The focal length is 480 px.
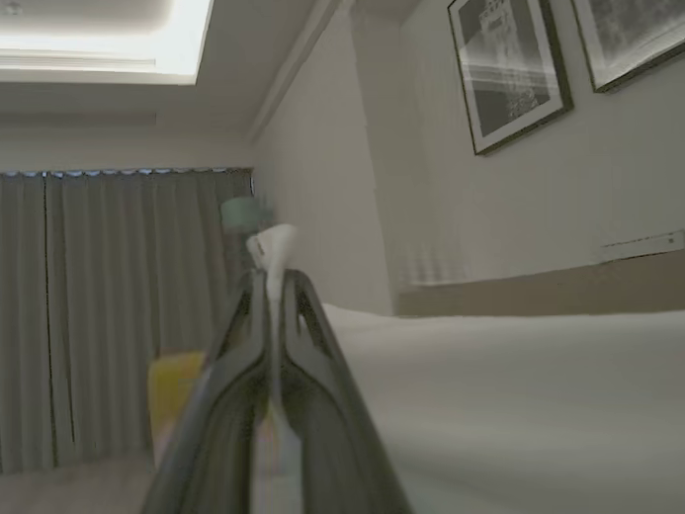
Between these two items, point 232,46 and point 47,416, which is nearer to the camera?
point 232,46

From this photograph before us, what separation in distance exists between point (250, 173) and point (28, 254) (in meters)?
1.79

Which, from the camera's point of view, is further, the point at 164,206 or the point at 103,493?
the point at 164,206

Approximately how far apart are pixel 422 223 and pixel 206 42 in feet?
5.18

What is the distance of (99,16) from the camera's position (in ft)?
7.98

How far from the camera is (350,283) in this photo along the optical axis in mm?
2328

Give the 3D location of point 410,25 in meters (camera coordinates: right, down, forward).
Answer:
(0.302, -1.043, 2.198)

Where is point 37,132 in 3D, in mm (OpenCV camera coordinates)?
(-2227, -915, 3229)

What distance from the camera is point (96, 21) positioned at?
247.4cm

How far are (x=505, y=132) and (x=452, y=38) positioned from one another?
0.49 m

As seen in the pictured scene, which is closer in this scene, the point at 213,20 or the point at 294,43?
the point at 213,20

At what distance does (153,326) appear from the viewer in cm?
342.5

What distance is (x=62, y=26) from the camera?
8.053 feet

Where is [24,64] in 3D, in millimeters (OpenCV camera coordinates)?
(-1853, -1133, 2550)

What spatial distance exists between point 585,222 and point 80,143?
3305 millimetres

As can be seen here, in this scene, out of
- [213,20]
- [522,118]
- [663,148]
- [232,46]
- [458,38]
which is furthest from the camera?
[232,46]

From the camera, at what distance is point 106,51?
273.4 cm

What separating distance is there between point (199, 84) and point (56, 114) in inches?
41.07

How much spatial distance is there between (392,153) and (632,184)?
0.96 meters

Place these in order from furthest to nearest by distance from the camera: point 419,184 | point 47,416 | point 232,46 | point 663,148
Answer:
1. point 47,416
2. point 232,46
3. point 419,184
4. point 663,148

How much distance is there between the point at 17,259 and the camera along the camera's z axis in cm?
311.2

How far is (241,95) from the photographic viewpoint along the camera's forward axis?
320.3cm

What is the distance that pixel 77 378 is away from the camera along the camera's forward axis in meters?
3.17
